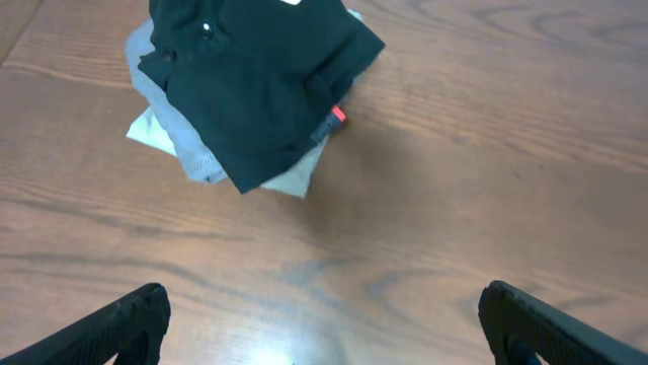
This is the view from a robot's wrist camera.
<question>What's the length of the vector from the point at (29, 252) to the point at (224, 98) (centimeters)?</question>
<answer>33 centimeters</answer>
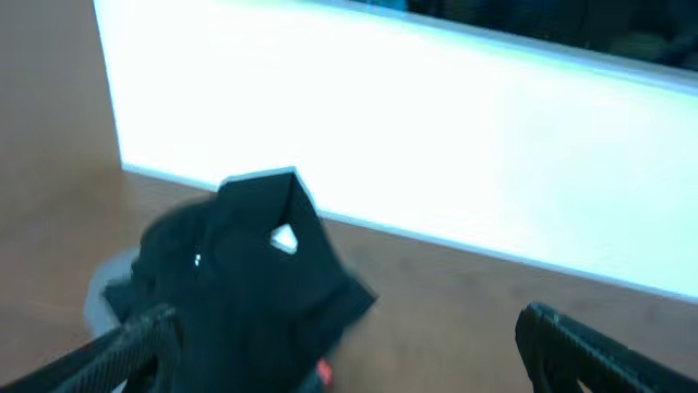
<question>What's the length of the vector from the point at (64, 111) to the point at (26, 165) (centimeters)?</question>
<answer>10 centimeters</answer>
